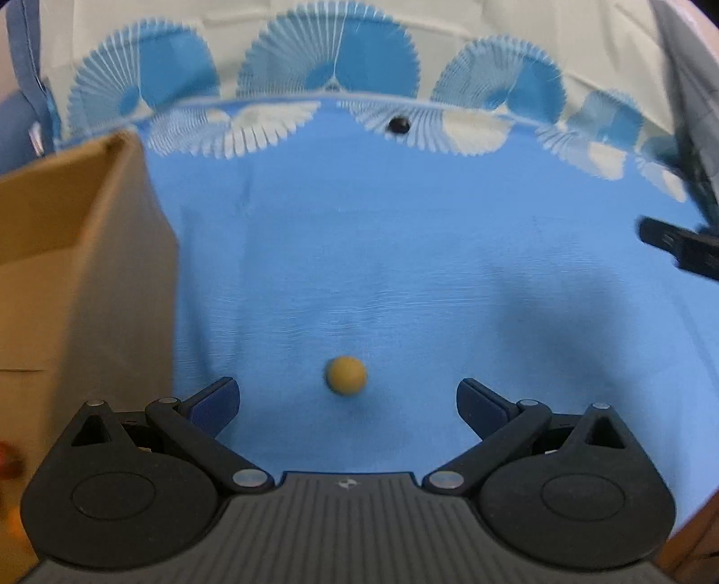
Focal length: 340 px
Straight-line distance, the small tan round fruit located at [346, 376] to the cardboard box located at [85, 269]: 17.3 cm.
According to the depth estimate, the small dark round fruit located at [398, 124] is 39.7 cm from the camera.
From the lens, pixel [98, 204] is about 14.3 cm away.
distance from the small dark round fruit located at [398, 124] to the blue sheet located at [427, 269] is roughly 23.1 cm
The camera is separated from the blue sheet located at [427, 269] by 29.1 cm.
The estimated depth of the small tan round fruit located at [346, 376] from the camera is 22.3 cm.
